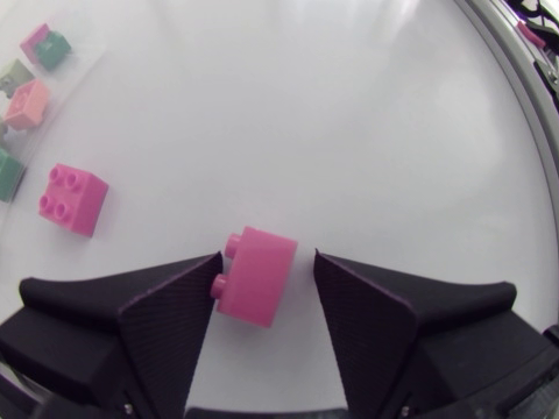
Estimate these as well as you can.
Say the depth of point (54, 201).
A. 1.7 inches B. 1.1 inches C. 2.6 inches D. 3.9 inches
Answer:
D
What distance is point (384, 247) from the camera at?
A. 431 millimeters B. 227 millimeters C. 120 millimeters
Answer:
C
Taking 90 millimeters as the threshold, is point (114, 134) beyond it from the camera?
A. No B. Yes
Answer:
B
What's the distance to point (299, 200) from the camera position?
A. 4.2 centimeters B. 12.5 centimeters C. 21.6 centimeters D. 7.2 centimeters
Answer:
B
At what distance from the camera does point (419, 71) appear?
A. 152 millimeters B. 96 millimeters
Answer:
A
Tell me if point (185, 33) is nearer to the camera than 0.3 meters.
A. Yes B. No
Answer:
A
